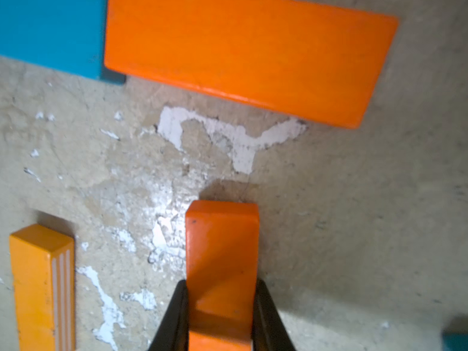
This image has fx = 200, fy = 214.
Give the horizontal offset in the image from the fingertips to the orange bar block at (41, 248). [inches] left 3.6
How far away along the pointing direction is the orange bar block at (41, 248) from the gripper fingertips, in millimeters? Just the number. 14
